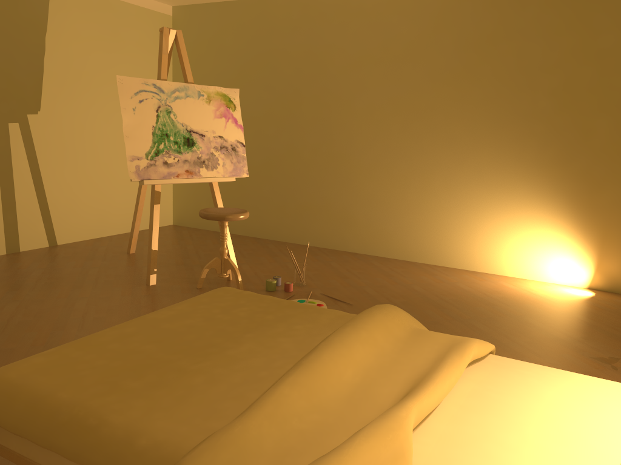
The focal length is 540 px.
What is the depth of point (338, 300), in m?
3.667
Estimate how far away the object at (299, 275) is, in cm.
397.0
